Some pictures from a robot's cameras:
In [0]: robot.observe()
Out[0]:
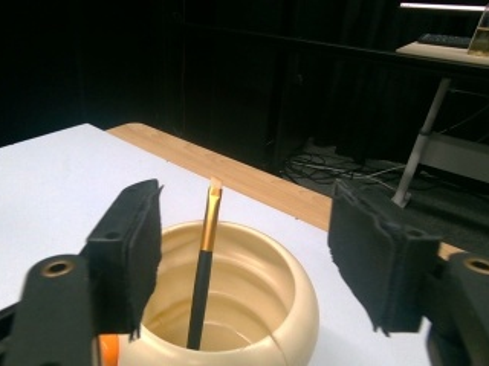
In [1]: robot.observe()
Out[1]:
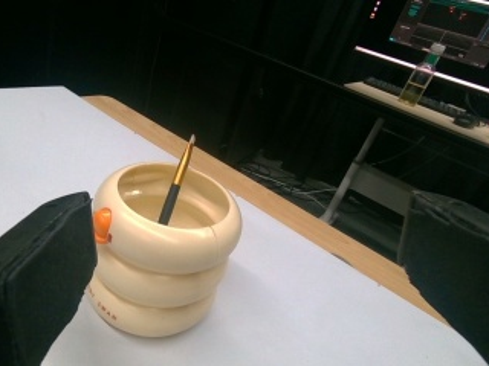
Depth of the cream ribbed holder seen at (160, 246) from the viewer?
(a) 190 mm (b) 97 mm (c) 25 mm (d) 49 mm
(a)
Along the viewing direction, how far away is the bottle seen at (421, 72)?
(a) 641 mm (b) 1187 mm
(b)
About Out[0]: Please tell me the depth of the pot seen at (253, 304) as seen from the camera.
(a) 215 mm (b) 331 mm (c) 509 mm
(a)
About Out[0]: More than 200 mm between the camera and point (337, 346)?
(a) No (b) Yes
(b)
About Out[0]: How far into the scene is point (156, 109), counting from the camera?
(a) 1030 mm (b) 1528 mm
(b)
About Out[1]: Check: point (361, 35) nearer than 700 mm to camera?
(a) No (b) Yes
(a)
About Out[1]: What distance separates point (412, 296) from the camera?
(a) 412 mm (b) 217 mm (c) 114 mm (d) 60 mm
(a)
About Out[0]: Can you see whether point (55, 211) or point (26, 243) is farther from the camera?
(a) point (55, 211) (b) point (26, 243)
(a)
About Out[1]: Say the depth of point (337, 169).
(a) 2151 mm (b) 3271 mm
(a)
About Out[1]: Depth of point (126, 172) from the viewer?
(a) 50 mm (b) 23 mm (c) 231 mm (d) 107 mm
(c)
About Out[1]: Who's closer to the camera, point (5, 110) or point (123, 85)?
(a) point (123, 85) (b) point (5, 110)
(b)
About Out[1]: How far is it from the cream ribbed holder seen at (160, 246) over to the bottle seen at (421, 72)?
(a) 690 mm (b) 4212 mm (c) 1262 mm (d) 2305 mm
(c)
